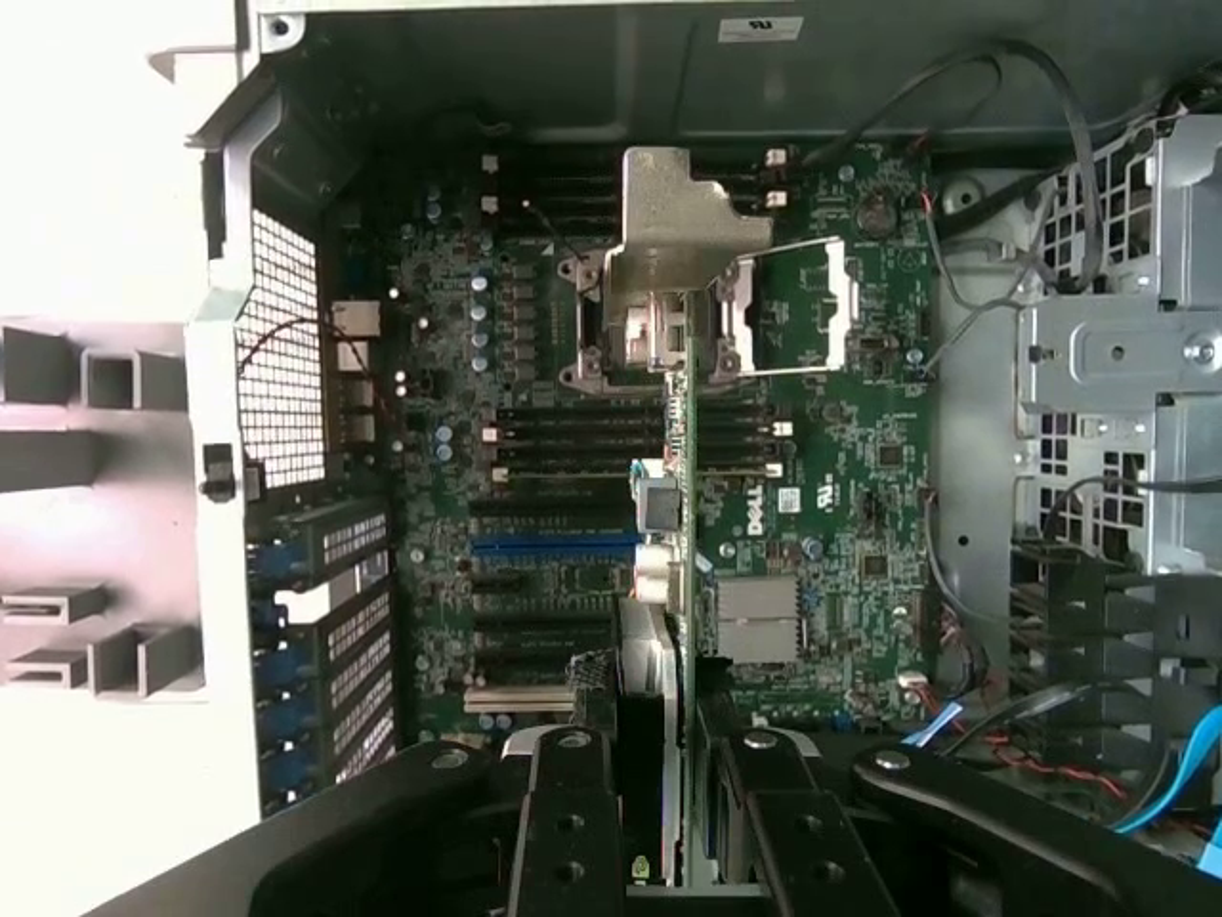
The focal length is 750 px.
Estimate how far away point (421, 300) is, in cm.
39.4
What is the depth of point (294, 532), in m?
0.29
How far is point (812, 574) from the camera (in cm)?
40.1
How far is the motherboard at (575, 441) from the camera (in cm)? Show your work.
True size ≈ 29.0 cm
Edges: (379, 452), (928, 424)
Size in pixels = √((928 - 379)² + (452 - 424)²) = 550 px
Depth = focal length · true size / size in pixels = 750 · 29.0 / 550 = 39.5 cm
